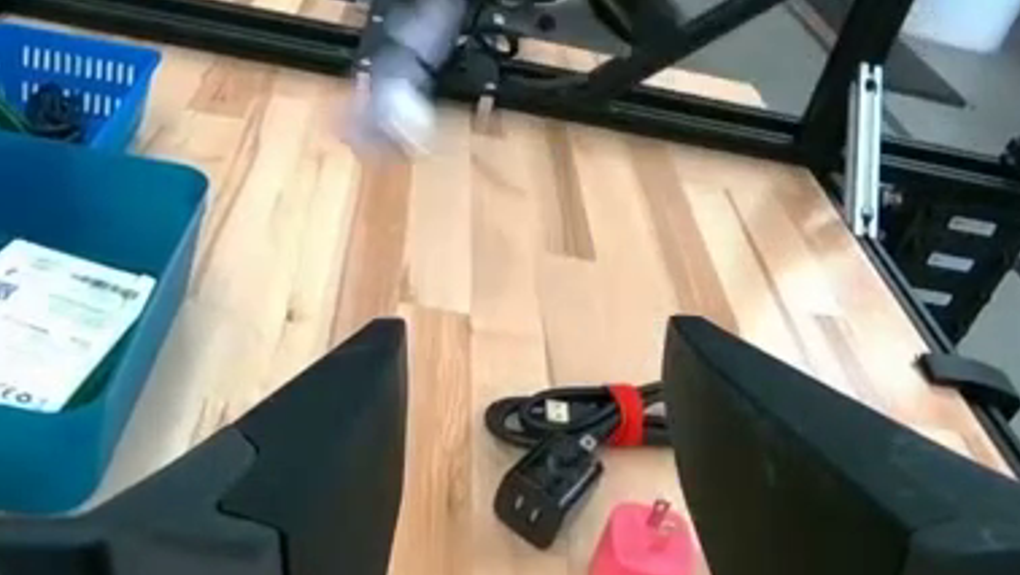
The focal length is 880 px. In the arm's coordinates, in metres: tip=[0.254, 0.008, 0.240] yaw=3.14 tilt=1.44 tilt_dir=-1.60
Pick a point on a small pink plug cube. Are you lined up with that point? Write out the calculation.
Small pink plug cube: at (640, 562)
Spot straight below the gripper: below the image
Error right in the image ≈ 0.106 m
Error up in the image ≈ 0.157 m
Image right, in the arm's axes = (cos(yaw), sin(yaw)) = (cos(3.14), sin(3.14)) = (-1.000, 0.002)
Image up, in the arm's axes = (-sin(yaw), cos(yaw)) = (-0.002, -1.000)
Move = error right × image right + error up × image up = 0.106 × (-1.000, 0.002) + 0.157 × (-0.002, -1.000) = (-0.106, -0.157) m
Target = tip + move = (0.254, 0.008) + (-0.106, -0.157) = (0.148, -0.149) m
Length of the move = √((-0.106)² + (-0.157)²) = 0.189 m
Lined up (within 0.02 m)? 0.189 ≥ 0.02, so no
